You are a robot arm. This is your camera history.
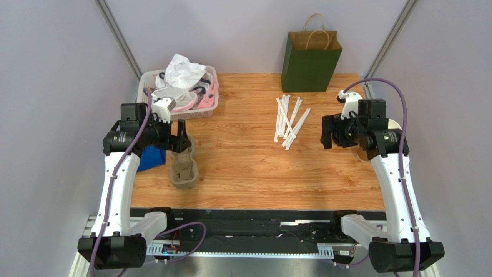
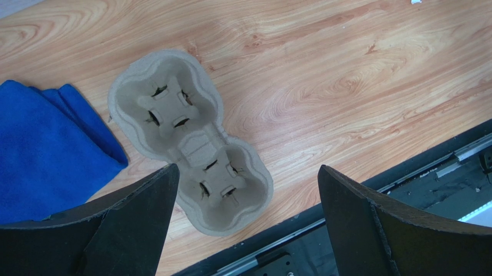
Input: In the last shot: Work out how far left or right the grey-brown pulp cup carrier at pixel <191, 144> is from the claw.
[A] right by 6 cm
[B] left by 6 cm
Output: [B] left by 6 cm
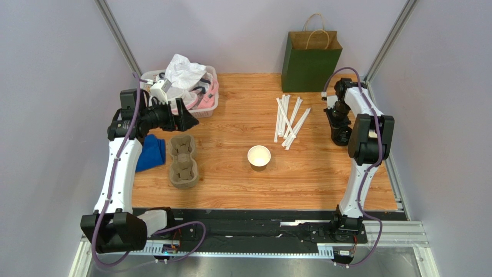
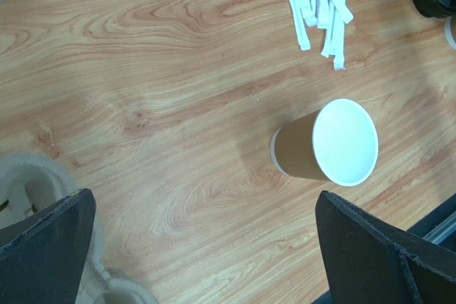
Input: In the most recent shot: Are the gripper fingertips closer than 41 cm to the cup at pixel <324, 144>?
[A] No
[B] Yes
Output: [B] Yes
